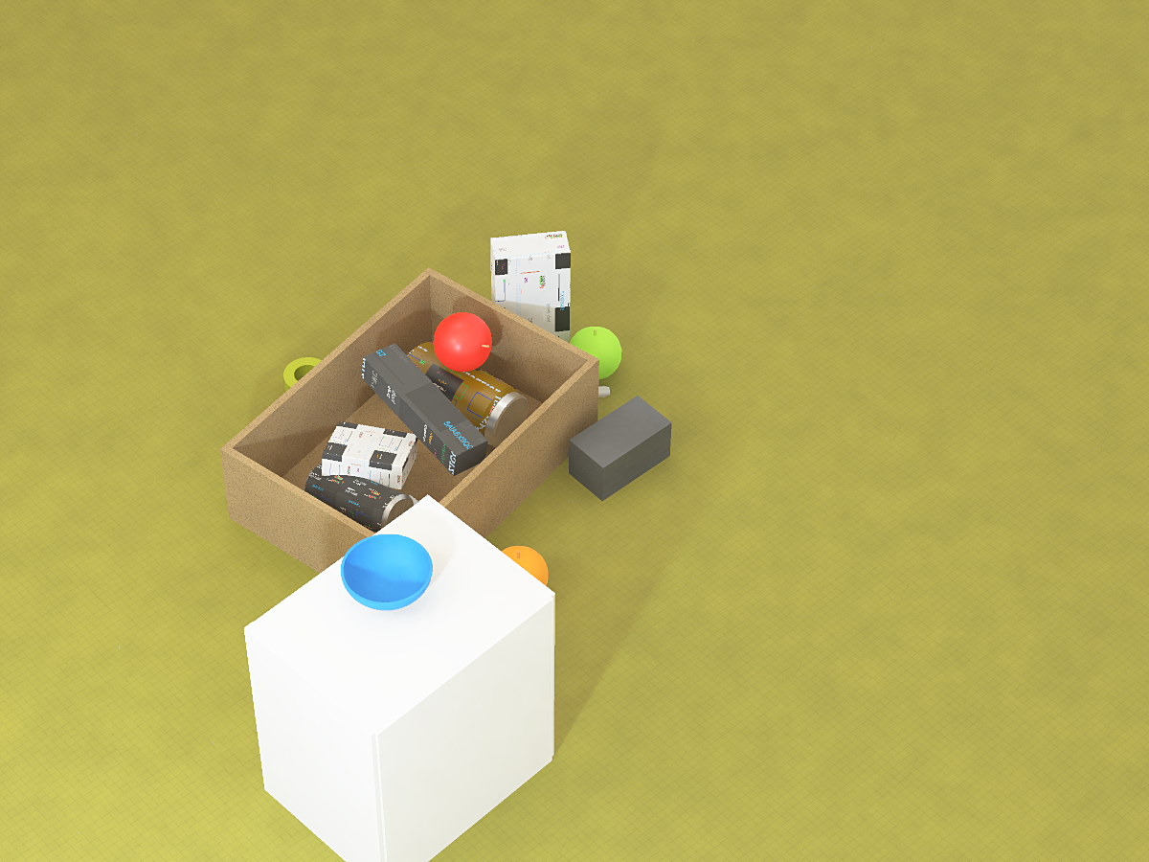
What is the distance between the camera and the block at <619, 447>, in centimeters? A rough figure will do. Write numbers in words.
Three hundred thirteen centimetres.

What's the depth of the bowl at <386, 571> in this frame, in centimeters? A rough figure will do. Write numbers in words.
Two hundred seventy centimetres.

does point <338, 650> sit closer to the lens than the box at <533, 279> does
Yes or no?
Yes.

Is point <206, 82> or is point <314, 571> the farther one from the camera?
Point <206, 82>.

Which is farther from the spot the photo was taken from, point <1093, 171> or the can at <358, 498>?
Point <1093, 171>.

Give me the range from the camera to point <659, 396>. (in centimeters) A rough figure will do. Write numbers in words.
Three hundred twenty-seven centimetres.

